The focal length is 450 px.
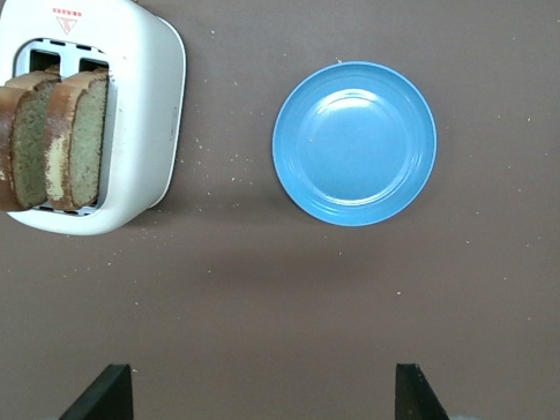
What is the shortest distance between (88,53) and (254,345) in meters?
0.420

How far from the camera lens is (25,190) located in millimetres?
360

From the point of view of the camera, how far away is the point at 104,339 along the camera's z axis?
0.620 metres

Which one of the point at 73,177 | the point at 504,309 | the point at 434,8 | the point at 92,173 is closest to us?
the point at 73,177

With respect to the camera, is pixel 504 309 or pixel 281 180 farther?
pixel 504 309

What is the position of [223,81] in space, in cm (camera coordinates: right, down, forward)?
(-6.9, -15.7, 54.5)

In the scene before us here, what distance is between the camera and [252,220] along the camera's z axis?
58.3cm

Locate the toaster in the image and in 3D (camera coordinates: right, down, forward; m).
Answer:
[147, 96], at (-0.120, -0.103, 0.406)

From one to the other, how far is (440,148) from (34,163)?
45.1 centimetres

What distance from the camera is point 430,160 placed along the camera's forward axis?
0.541 m

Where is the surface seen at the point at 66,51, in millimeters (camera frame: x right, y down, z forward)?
(-184, -137, 386)

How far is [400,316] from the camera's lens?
24.14 inches

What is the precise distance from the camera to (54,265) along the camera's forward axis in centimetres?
59.6

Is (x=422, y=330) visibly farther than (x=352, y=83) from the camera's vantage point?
Yes

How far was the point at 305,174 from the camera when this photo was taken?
562 millimetres

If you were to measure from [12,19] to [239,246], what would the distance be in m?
0.344

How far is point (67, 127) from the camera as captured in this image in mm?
322

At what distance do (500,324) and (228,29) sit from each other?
21.08 inches
